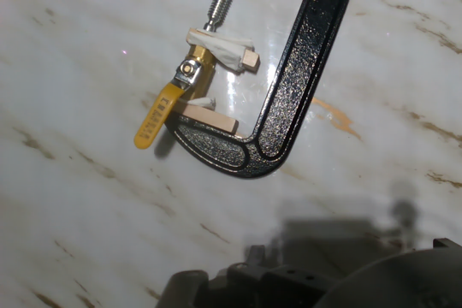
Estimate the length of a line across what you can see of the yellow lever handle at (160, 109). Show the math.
Actual size ~ 6.7 cm
Endpoints: (137, 147), (175, 86)
Apparent size = sqrt((175 - 137)**2 + (147 - 86)**2) = 72 px
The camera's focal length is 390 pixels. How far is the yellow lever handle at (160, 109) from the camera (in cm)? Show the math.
Depth = focal length * actual size / apparent size = 390 * 6.7 / 72 = 36.3 cm
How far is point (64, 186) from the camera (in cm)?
43.0
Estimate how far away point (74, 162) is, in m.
0.429
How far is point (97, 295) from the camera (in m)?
0.434
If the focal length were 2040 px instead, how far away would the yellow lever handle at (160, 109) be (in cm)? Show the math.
Depth = focal length * actual size / apparent size = 2040 * 6.7 / 72 = 189.8 cm
